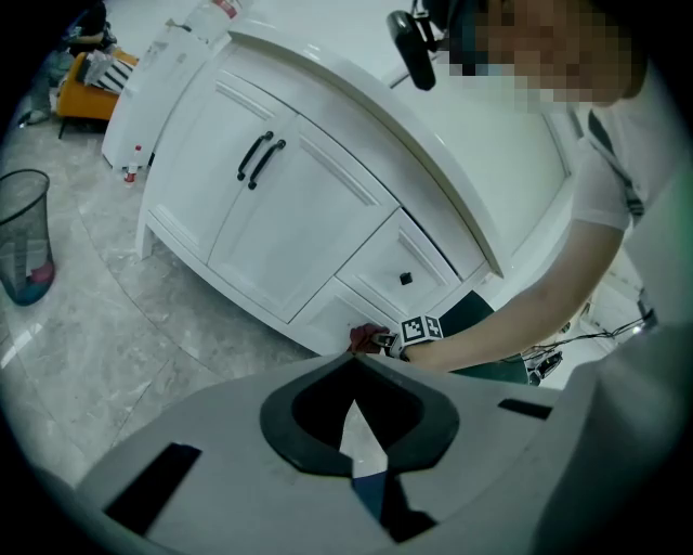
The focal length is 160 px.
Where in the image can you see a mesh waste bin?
(24, 239)

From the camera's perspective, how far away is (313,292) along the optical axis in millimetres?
417

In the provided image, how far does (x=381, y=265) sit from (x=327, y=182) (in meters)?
0.220

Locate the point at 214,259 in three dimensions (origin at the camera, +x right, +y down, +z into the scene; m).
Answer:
(-0.363, -0.042, 0.367)

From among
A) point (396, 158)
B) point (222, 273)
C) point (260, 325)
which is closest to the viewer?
point (396, 158)

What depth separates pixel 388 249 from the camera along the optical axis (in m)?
0.368

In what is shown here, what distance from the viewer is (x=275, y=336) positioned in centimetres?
59.4

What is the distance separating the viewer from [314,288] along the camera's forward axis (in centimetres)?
41.3

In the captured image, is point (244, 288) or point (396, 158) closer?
point (396, 158)

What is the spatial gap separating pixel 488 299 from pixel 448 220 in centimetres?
121.9

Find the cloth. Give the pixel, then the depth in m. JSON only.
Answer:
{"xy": [366, 338], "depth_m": 0.457}

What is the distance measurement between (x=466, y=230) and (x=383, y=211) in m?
0.214

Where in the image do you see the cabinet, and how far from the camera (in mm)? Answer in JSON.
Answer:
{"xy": [291, 206], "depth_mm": 324}

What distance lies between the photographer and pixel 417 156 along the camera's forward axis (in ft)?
0.897

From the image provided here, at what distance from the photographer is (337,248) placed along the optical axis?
367 mm

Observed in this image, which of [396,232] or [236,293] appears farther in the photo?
[236,293]

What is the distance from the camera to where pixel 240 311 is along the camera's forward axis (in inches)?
22.11

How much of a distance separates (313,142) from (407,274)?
14.00 inches

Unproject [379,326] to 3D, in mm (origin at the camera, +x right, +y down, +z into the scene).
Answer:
(90, 155, 473)

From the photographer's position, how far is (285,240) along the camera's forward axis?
35.6cm
